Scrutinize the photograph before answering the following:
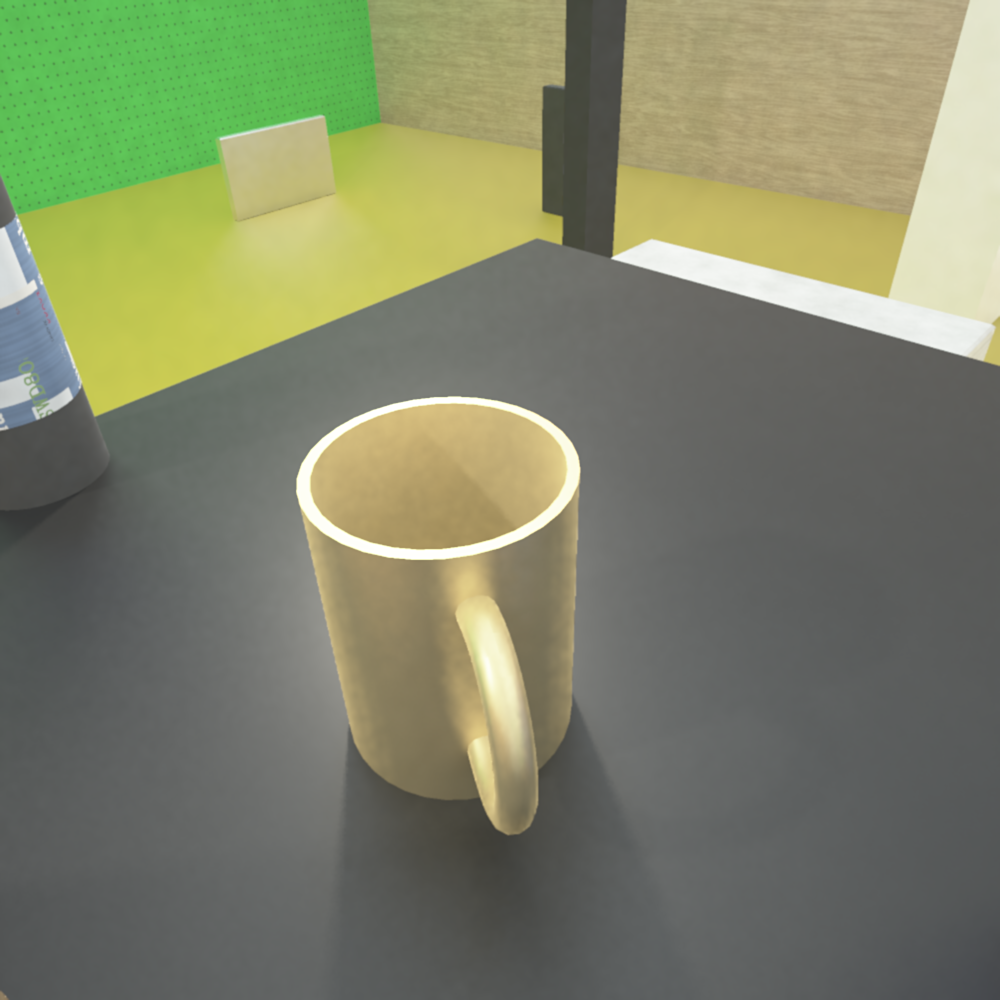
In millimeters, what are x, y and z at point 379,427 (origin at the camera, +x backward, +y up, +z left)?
(-230, 21, 35)

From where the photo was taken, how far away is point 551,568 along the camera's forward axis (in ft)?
0.64

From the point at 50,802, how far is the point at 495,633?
0.16m

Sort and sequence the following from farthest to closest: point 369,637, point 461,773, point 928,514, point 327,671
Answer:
1. point 928,514
2. point 327,671
3. point 461,773
4. point 369,637

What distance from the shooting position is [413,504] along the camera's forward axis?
251 mm

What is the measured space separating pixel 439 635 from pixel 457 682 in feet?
0.06

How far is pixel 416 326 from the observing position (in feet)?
1.62

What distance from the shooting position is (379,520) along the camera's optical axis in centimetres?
24.7

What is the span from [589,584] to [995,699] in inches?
5.40

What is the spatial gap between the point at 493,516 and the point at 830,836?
0.434 feet

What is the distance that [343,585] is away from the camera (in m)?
0.19

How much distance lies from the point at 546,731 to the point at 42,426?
0.835 ft

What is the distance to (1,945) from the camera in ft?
0.67

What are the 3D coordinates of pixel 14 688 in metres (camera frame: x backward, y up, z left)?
(-0.271, -0.064, 0.165)

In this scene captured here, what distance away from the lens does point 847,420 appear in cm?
39.2

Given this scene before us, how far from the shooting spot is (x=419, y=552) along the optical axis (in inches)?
7.03

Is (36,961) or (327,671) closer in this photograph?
(36,961)

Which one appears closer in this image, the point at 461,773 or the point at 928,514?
the point at 461,773

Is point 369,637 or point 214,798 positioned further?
point 214,798

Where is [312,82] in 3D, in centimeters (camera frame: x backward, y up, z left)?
(-402.0, 210.5, 94.5)

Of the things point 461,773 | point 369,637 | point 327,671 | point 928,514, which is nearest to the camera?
point 369,637

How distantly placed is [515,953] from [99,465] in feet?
0.95

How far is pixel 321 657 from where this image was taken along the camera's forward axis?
0.28 meters
